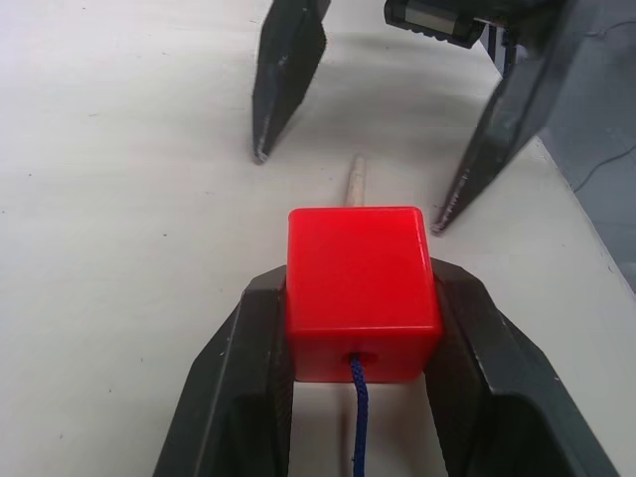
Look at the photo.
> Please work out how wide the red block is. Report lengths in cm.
2.9 centimetres
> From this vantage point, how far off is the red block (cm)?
7.6 centimetres
